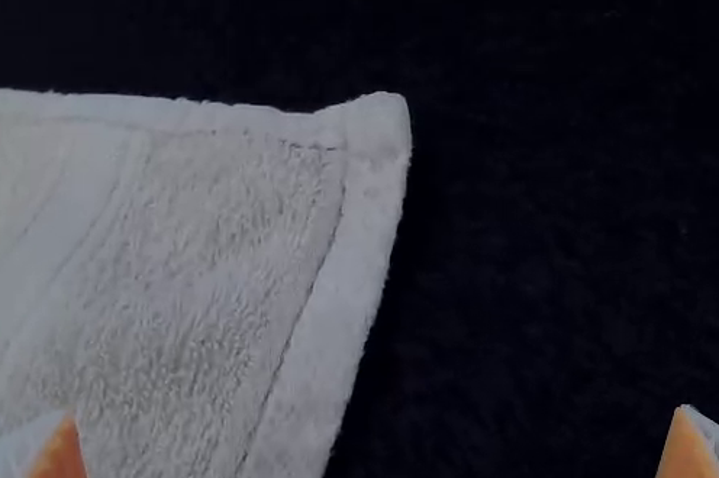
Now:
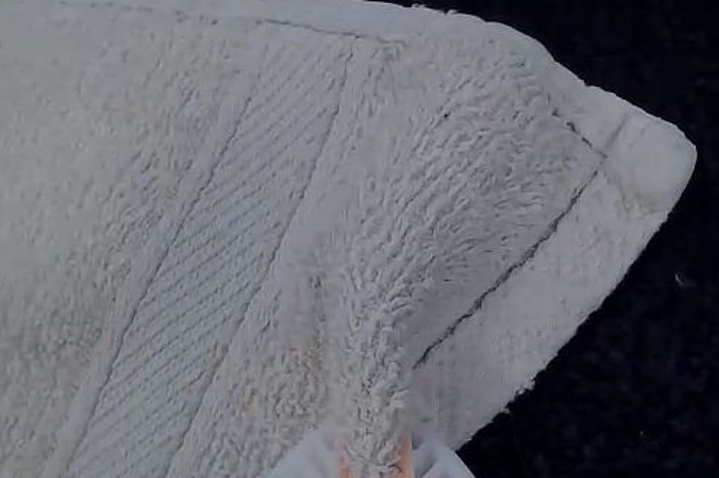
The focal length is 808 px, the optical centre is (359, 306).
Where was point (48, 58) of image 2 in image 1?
out of view
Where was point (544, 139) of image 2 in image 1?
[294, 177]
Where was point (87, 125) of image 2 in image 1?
out of view
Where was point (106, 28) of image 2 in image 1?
out of view
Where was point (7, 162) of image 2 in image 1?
out of view
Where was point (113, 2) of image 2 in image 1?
out of view
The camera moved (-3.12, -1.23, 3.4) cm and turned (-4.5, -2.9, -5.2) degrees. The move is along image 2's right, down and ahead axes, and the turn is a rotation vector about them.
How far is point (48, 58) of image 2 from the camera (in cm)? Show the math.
Match in image 1: out of view, so can't triangulate
Depth ≈ 16.5 cm
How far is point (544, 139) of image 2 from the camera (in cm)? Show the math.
Match in image 1: (294, 177)
Lens distortion: too large to triangulate
Depth ≈ 12.1 cm
